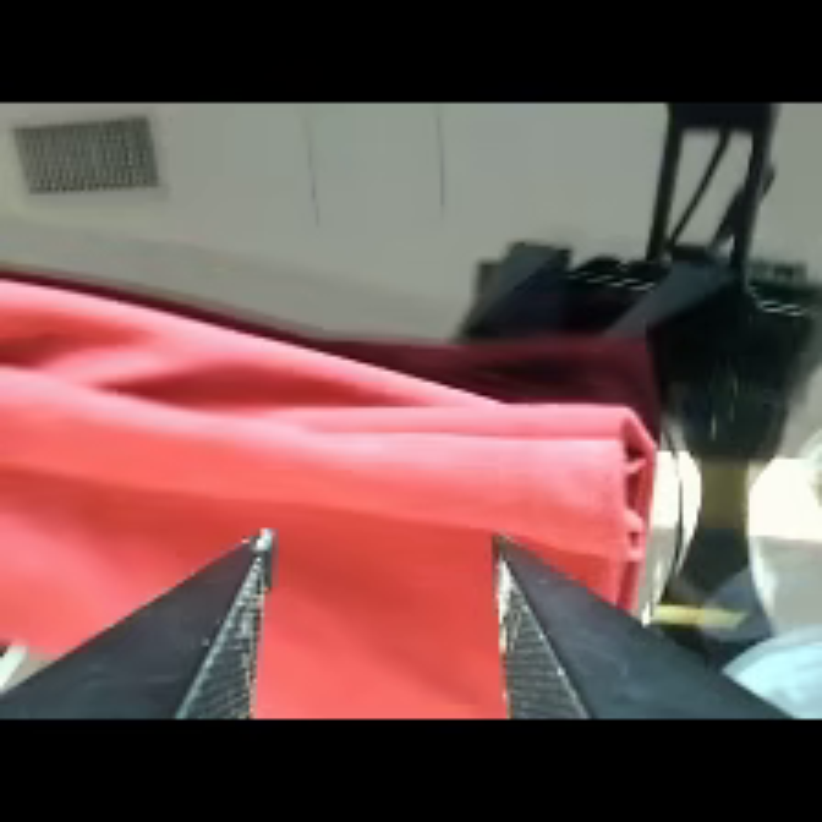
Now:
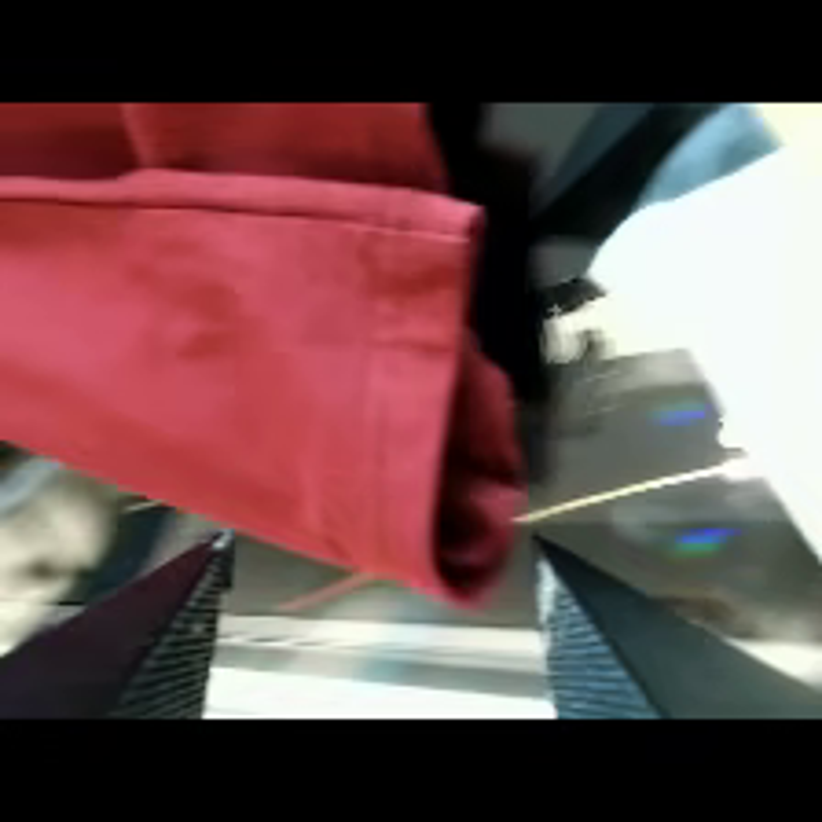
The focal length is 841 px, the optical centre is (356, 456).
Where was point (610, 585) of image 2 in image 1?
on the gripper
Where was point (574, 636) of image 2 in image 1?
on the gripper
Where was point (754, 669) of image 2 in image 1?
on the gripper
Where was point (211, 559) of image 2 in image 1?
on the gripper
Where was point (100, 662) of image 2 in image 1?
on the gripper
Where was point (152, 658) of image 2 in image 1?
on the gripper
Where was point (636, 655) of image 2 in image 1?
on the gripper
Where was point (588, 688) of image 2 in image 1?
on the gripper
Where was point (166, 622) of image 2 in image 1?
on the gripper
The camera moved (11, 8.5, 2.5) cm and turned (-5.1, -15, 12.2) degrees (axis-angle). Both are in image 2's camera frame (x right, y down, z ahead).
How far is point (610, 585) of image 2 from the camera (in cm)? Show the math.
In image 1: it moves with the camera, so can't triangulate
Estimated depth ~ 14.2 cm
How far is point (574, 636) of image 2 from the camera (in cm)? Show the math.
In image 1: it moves with the camera, so can't triangulate
Estimated depth ~ 14.3 cm
